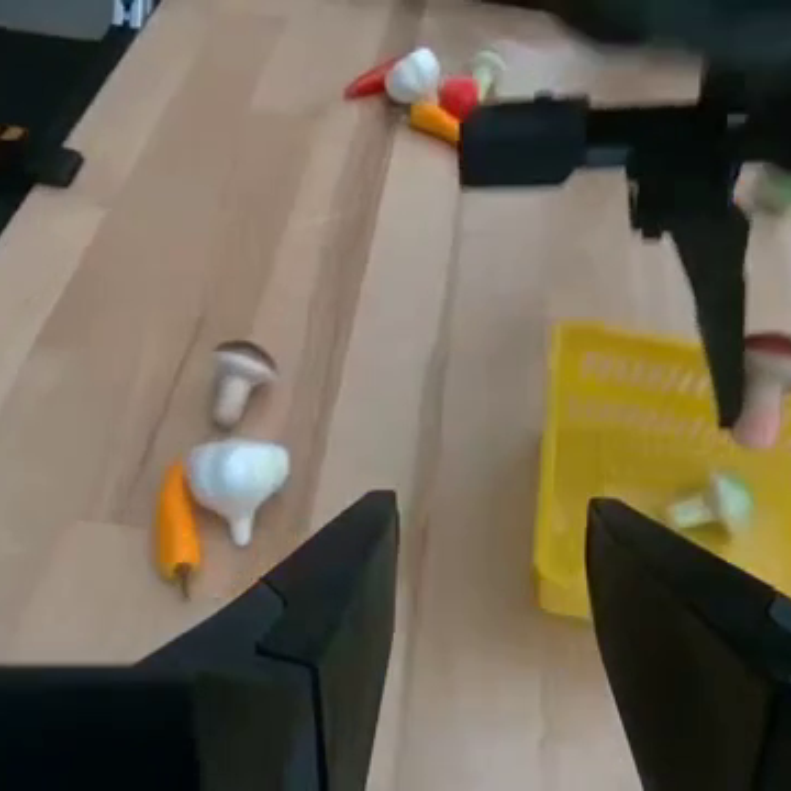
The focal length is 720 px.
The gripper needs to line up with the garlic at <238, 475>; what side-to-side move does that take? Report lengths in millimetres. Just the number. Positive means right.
-81

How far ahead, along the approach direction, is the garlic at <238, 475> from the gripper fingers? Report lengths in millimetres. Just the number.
137

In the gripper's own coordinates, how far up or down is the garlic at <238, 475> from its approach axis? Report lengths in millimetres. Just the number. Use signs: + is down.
60

